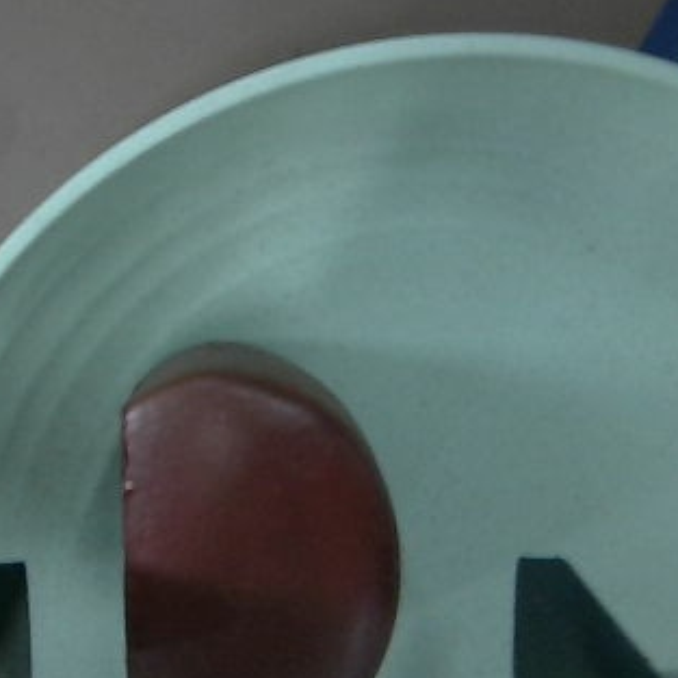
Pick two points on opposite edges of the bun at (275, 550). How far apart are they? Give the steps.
Real size: about 4.2 cm
Endpoints: (125, 554), (396, 547)
Apparent size = sqrt((396 - 125)^2 + (554 - 547)^2) = 271 px
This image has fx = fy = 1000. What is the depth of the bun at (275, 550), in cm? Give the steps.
Depth = focal length * real size / apparent size = 1000 * 4.2 / 271 = 15.5 cm
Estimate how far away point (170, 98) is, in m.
0.178
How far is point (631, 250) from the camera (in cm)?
17.6
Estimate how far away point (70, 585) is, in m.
0.181
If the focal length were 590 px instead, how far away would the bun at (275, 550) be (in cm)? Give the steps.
Depth = focal length * real size / apparent size = 590 * 4.2 / 271 = 9.1 cm
